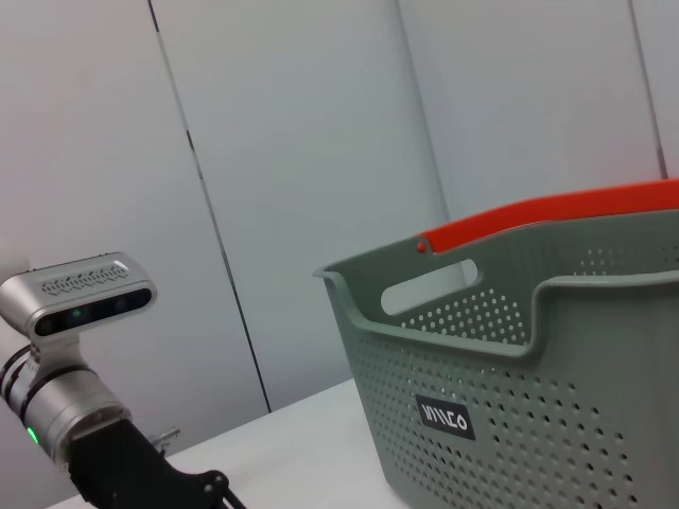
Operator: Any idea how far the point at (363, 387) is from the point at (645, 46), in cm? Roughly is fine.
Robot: Close to 37 centimeters.
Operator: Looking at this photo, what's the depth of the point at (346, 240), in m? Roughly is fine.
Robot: Looks like 0.92 meters.
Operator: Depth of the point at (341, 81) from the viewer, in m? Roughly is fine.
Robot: About 0.89 meters from the camera.
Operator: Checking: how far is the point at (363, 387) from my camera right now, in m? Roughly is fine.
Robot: 0.49 meters from the camera.
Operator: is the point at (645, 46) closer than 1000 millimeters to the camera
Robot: yes
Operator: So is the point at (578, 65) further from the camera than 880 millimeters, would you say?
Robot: no
